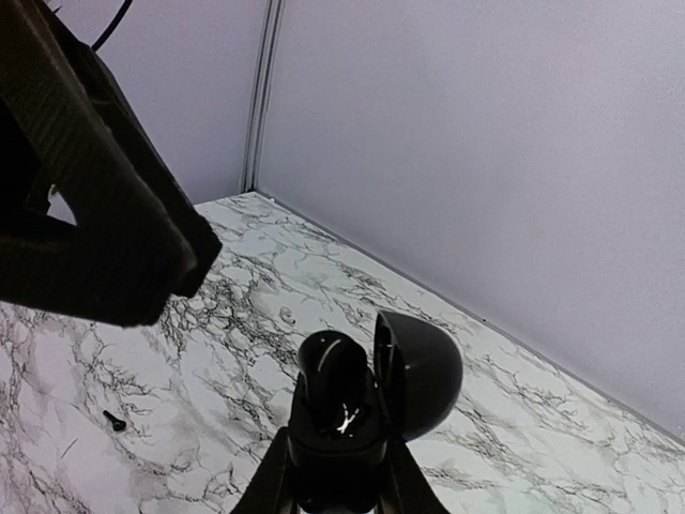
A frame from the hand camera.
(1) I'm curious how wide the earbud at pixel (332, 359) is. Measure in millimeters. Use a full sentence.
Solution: The physical width of the earbud at pixel (332, 359) comes out to 13 mm.
